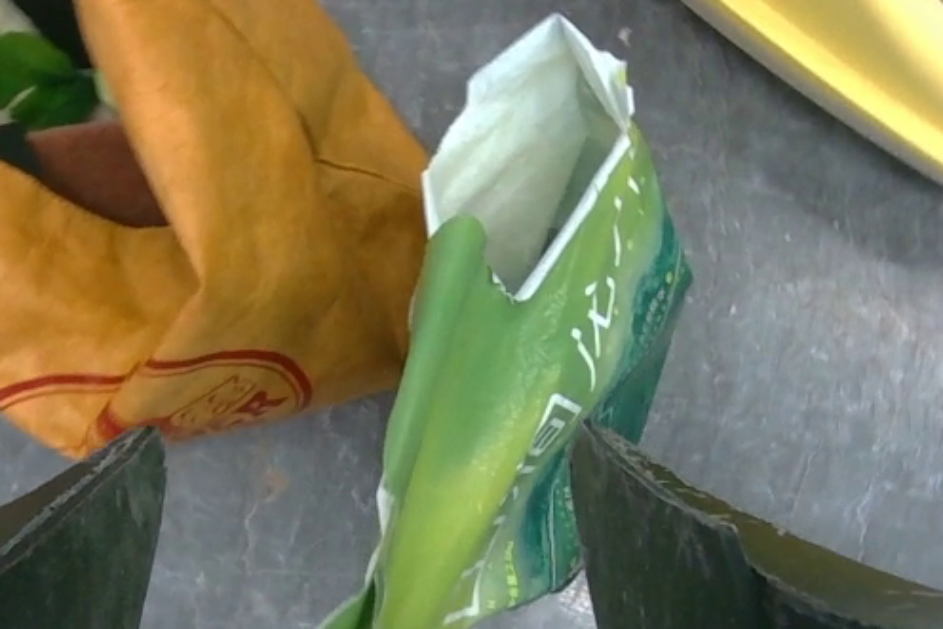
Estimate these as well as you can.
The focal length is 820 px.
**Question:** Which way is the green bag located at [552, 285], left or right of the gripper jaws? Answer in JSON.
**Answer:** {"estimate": "right"}

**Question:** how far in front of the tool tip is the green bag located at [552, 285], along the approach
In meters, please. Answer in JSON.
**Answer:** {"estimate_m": 0.103}

